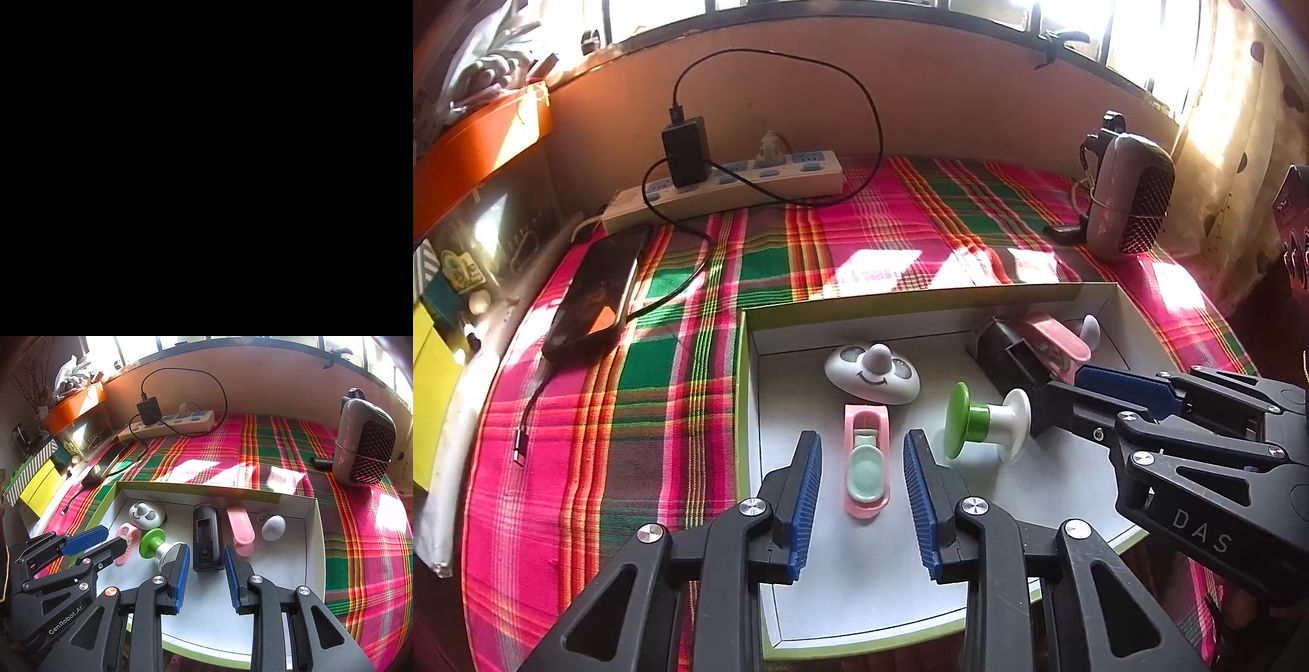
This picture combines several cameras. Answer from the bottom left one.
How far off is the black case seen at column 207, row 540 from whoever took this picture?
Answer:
Roughly 13.5 cm from the viewpoint.
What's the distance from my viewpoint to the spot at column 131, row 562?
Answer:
It's 15.4 cm away.
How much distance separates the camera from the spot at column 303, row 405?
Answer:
Its depth is about 27.7 cm.
